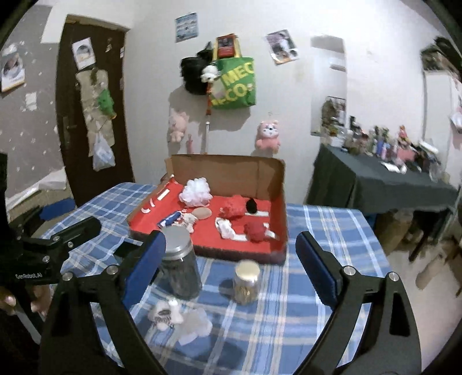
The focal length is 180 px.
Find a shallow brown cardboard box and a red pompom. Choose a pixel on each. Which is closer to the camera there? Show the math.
Shallow brown cardboard box: at (255, 177), depth ~ 52.9 cm
Red pompom: at (254, 229), depth ~ 38.7 cm
Comparison: 38.7 < 52.9
Closer to the camera: red pompom
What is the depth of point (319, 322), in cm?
19.0
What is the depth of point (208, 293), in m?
0.268
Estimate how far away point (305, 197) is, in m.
1.488
